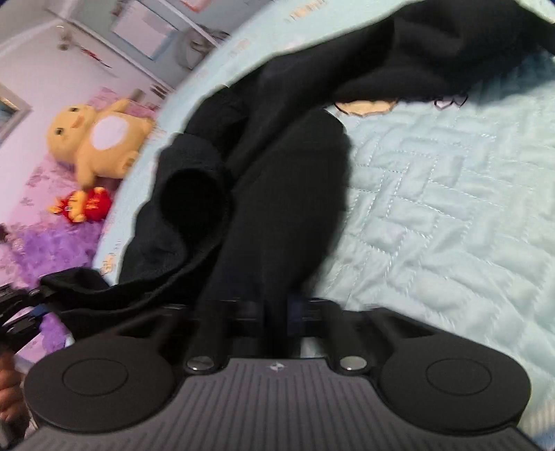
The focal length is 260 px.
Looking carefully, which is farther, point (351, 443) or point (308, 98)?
point (308, 98)

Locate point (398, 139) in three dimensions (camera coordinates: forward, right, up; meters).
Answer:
(0.153, 0.080, 0.059)

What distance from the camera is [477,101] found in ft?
0.388

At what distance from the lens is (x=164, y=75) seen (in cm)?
201.1

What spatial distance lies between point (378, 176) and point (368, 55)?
0.122 metres

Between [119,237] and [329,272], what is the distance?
0.641 m

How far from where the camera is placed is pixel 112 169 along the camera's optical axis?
3.386 ft

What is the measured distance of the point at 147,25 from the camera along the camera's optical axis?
1537 millimetres

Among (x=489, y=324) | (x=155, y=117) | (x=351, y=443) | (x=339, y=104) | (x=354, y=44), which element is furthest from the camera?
(x=155, y=117)

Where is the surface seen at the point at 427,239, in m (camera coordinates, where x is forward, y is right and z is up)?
(0.115, 0.075, -0.006)

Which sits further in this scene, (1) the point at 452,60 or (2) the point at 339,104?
(2) the point at 339,104

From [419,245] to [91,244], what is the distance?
101.4 cm

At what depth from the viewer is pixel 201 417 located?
3.9 centimetres

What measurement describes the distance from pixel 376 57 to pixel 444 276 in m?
0.188

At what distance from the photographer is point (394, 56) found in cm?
16.8

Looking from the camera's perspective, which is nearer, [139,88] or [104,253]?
[104,253]

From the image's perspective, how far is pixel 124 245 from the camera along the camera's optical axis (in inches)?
20.53

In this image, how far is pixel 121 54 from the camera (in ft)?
5.586

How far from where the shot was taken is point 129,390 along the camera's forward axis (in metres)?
0.040

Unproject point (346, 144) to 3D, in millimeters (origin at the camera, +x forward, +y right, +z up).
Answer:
(177, 49, 60)

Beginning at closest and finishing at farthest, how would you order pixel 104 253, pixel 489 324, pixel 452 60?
pixel 489 324
pixel 452 60
pixel 104 253

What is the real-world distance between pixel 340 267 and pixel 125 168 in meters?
1.230

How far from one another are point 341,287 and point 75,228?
115.9cm
